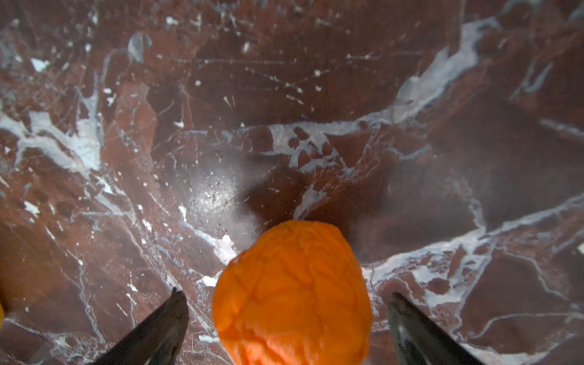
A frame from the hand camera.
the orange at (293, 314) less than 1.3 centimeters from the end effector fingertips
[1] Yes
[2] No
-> 2
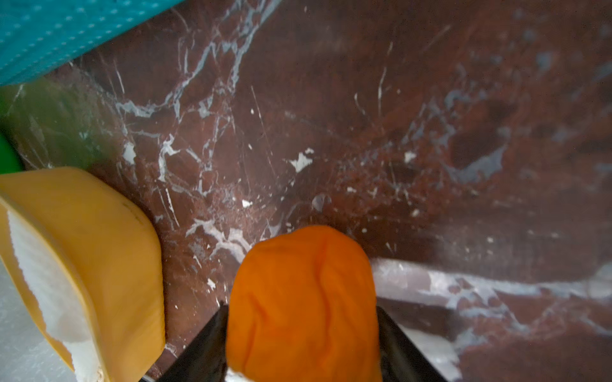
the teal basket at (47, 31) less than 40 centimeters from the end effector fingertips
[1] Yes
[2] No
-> 1
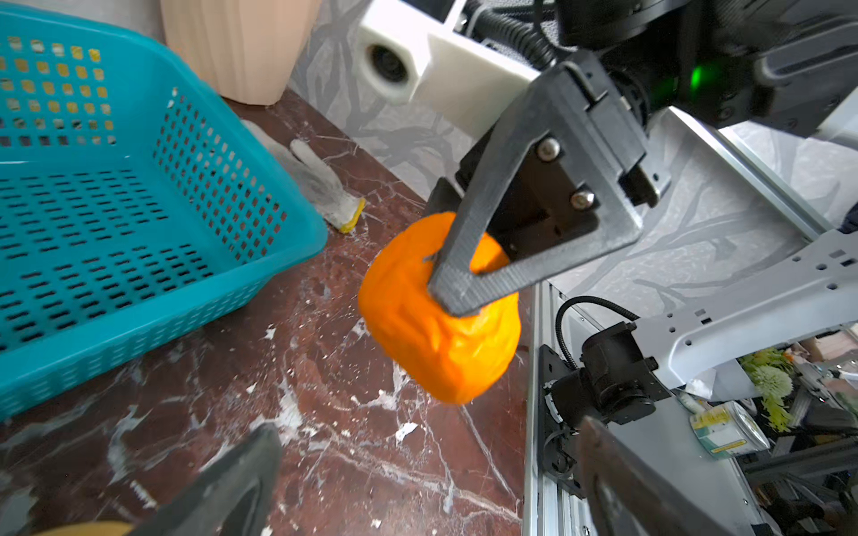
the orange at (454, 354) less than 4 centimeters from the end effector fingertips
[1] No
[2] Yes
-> 2
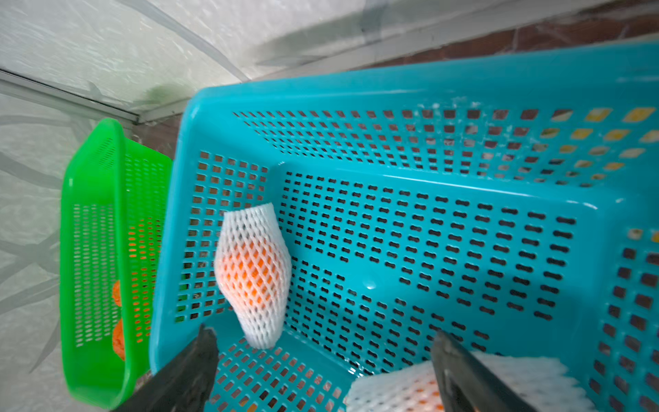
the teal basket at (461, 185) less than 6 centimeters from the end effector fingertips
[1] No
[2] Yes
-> 1
